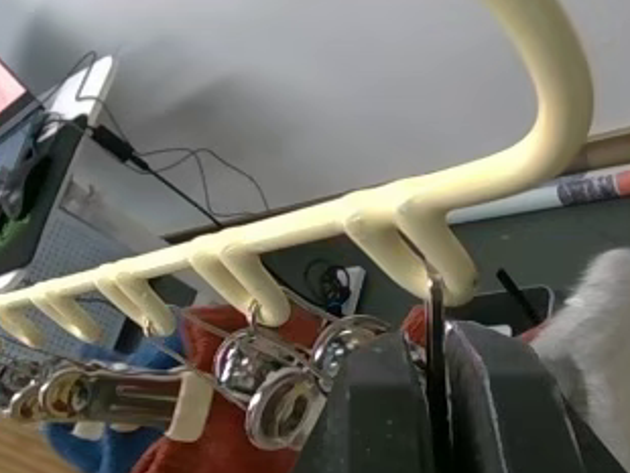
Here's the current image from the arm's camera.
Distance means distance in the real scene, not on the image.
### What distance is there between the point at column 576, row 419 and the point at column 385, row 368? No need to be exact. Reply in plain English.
Around 20 mm.

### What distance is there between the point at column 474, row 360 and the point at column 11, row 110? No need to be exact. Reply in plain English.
Around 1361 mm.

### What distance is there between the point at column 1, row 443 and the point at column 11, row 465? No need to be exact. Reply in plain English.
Around 16 mm.

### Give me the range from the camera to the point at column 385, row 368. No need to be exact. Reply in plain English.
82 mm, roughly.

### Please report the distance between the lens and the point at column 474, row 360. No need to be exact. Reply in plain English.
84 mm.

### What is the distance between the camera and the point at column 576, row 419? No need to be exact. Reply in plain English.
Roughly 74 mm.

